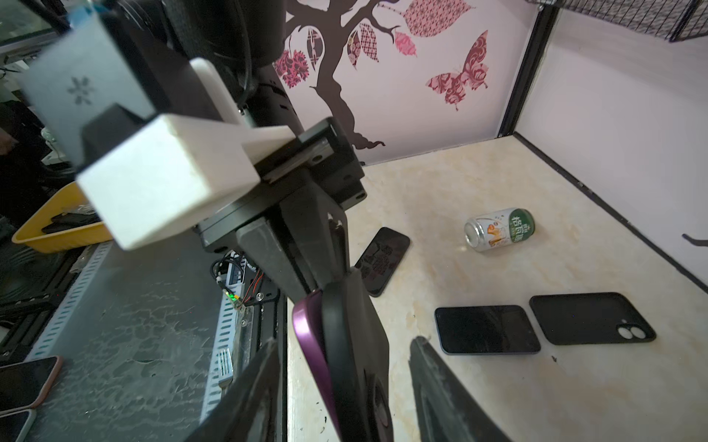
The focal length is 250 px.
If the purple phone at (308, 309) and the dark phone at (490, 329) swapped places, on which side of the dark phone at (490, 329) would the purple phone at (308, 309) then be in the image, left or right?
Right.
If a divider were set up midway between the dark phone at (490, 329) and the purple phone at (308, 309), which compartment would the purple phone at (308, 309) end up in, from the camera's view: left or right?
Left.
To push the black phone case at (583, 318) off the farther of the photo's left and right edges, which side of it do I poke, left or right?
Right.
